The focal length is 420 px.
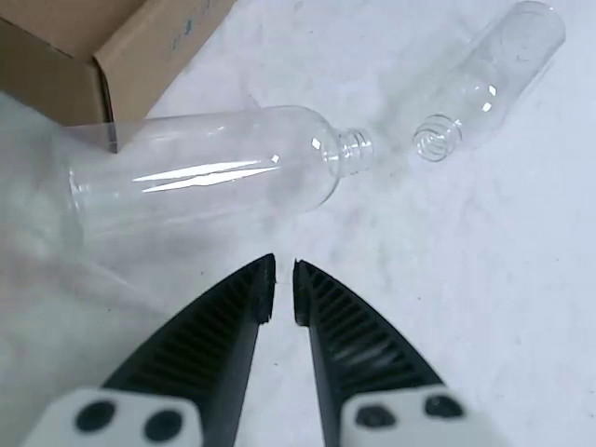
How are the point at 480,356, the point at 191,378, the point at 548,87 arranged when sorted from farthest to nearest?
the point at 548,87
the point at 480,356
the point at 191,378

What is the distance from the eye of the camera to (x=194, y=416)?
70mm

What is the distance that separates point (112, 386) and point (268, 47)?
7.09 inches

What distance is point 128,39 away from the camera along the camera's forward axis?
0.424 feet

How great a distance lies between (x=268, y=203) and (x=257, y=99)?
2.10 inches

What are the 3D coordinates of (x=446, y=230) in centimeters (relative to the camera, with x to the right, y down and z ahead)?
(7.1, 0.3, 21.3)

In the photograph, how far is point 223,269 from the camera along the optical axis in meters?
0.168

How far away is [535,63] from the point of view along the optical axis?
235mm

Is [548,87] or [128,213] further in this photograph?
[548,87]

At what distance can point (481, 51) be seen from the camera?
231 millimetres

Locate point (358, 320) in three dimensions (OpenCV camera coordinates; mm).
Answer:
(14, 25, 109)

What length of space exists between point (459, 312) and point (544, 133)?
5.56 inches

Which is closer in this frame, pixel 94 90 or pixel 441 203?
pixel 94 90

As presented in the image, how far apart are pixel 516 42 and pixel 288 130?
14.0 centimetres

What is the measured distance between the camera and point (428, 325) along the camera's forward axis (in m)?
0.191

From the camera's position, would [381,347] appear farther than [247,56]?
No

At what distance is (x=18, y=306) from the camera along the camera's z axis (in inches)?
5.54

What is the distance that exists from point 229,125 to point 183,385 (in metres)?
0.132

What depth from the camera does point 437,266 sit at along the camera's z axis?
203 millimetres

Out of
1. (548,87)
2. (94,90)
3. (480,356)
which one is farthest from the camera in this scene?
(548,87)

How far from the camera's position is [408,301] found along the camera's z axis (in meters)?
0.191

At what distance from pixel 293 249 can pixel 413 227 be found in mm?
64

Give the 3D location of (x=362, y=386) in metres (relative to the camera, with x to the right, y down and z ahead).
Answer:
(0.012, 0.033, 0.086)
